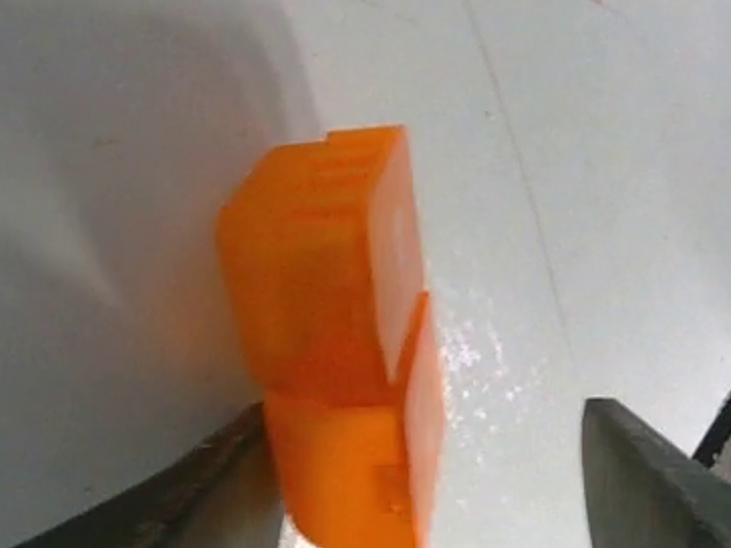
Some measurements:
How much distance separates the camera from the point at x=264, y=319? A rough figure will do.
12 centimeters.
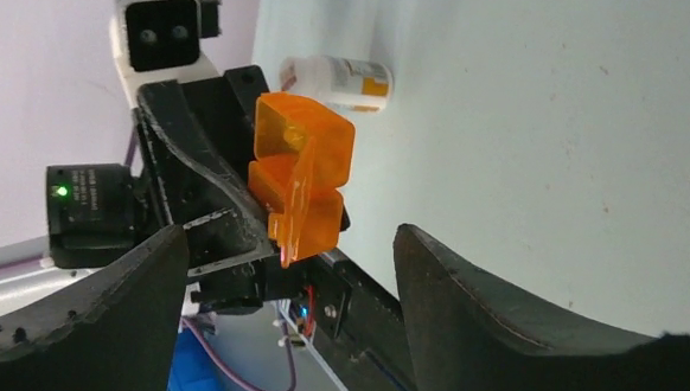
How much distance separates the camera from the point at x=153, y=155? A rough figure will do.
25 centimeters.
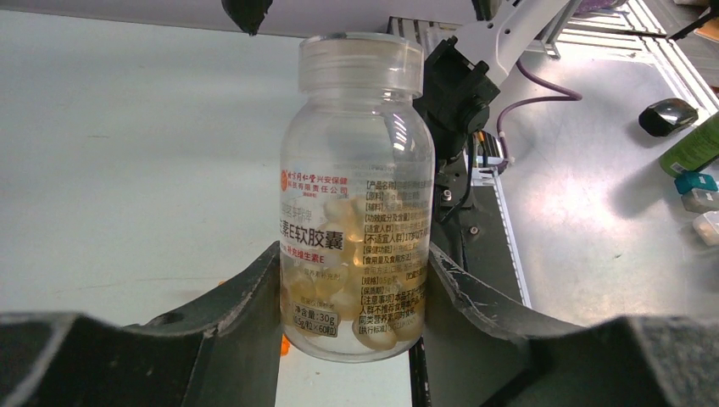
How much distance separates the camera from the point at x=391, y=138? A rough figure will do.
10 centimeters.
